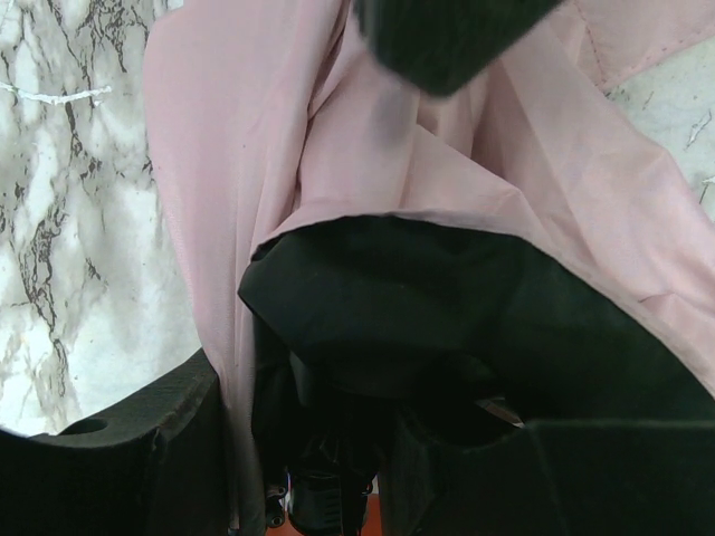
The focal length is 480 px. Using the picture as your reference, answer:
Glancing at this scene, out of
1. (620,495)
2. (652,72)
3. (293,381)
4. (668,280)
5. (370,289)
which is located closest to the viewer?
(620,495)

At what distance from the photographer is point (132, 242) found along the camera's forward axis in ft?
0.513

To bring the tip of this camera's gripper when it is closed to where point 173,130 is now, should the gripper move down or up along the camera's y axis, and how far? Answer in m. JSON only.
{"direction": "up", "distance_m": 0.049}

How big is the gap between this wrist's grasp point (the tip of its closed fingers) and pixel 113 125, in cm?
9.1

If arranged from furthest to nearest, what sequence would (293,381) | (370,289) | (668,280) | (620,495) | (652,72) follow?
(652,72)
(668,280)
(293,381)
(370,289)
(620,495)

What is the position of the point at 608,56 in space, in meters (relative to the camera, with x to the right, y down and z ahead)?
(0.068, -0.057, 0.134)

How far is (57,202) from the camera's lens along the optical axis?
15.6 centimetres

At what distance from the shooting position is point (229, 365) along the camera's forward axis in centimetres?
10.1

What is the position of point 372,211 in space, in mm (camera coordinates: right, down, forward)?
(2, -8, 67)

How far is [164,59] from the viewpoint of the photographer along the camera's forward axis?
0.098 m

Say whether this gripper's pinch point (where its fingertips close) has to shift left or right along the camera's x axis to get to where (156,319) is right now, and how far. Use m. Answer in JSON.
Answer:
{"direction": "left", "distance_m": 0.052}

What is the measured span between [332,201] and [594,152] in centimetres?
7.3

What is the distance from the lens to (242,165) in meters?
0.090

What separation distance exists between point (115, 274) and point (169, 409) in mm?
96

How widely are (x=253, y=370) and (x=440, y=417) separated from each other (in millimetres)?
37

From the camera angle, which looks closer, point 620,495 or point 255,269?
point 620,495

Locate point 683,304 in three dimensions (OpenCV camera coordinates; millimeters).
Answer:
(70, 8, 107)

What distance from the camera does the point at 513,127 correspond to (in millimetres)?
113

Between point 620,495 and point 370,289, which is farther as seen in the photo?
point 370,289

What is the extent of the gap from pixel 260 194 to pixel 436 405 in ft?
0.157

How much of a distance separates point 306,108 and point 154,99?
4.1cm

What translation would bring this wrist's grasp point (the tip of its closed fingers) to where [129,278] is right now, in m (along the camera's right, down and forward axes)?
(-0.061, -0.017, 0.010)

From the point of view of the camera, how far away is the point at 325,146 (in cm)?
7.8

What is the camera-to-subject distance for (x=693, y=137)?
0.143 m

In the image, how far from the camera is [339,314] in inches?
2.59

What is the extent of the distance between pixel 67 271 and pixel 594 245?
0.160 meters
